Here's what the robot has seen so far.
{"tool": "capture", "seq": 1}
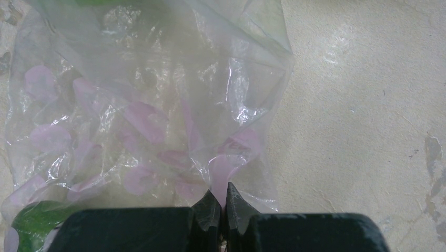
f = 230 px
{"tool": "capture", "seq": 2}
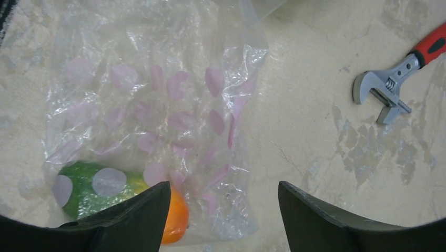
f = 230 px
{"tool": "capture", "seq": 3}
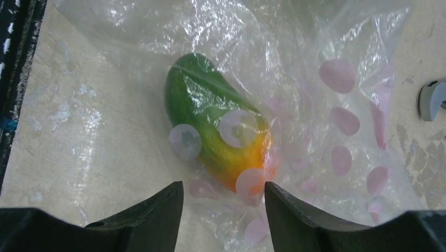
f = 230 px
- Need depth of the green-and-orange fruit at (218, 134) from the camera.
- Estimated at 153 mm.
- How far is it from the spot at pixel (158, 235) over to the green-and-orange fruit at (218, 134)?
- 77 mm
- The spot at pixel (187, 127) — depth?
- Its depth is about 157 mm.
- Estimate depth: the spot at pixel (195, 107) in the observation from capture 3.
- It's about 155 mm away.
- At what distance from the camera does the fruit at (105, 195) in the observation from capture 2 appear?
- Depth: 184 mm.
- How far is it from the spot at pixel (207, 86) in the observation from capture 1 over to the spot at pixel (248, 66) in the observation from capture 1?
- It comes to 34 mm.
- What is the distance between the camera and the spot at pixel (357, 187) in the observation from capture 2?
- Estimated at 313 mm.
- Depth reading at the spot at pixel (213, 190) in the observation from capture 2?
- The depth is 261 mm.
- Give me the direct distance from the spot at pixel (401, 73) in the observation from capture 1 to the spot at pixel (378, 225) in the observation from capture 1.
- Best guess: 126 mm.
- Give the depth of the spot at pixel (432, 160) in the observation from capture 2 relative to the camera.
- Around 349 mm.
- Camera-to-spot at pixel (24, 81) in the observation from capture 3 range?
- Depth: 176 mm.
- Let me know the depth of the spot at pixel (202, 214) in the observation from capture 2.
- Somewhere near 258 mm.
